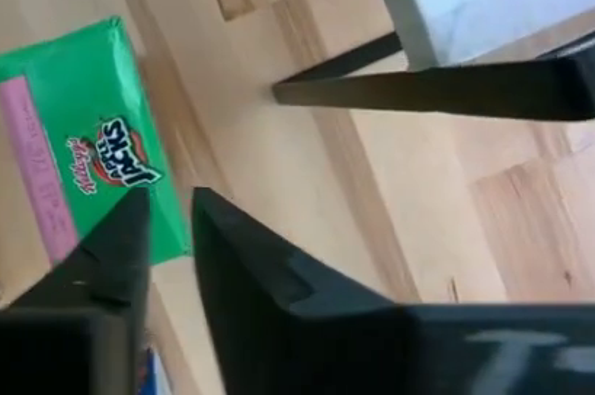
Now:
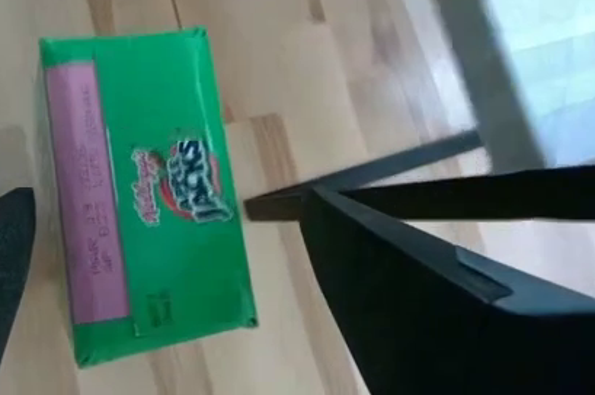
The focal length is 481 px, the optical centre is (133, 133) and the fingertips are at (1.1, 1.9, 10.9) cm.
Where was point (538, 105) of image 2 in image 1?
[433, 6]
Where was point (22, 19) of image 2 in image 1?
out of view
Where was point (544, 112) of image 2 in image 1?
[442, 11]
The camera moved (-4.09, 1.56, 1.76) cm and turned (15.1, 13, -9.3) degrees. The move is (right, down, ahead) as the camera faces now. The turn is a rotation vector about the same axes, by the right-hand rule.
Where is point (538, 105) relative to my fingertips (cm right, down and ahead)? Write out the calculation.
In image 1: (433, 6)
Lens distortion: small
With the camera's turn undone = (433, 6) rotated by (-15.1, -13, 9.3) degrees = (298, 177)
Disparity in x = 298 - 538 = -240 px
Pixels from centre = 298 - 133 = 165 px
Depth = (focal length * move right - pixels from centre * move ahead) / disparity = (481 * (-4.09) - 165 * 1.76) / (-240) = (-1967.29 - 290.4) / (-240) = -2257.69 / (-240) = 9.4 cm
Right of the camera ≈ 8.1 cm
Down from the camera ≈ -0.6 cm
Offset = (right, down, depth) - fingertips = (8.1, -0.6, 9.4) - (1.1, 1.9, 10.9) = (7.0, -2.5, -1.5) cm
Between the fingers? no
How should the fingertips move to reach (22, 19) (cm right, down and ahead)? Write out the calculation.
In image 1: out of view, so can't triangulate
Depth ≈ 23.0 cm
Right of the camera = (x - centre x) * depth / focal length = (22 - 133) * 23.0 / 481 = -5.3 cm
Down from the camera = (y - centre y) * depth / focal length = (19 - 133) * 23.0 / 481 = -5.5 cm
Offset = (right, down, depth) - fingertips = (-5.3, -5.5, 23.0) - (1.1, 1.9, 10.9) = (-6.4, -7.4, 12.1) cm
Between the fingers? no
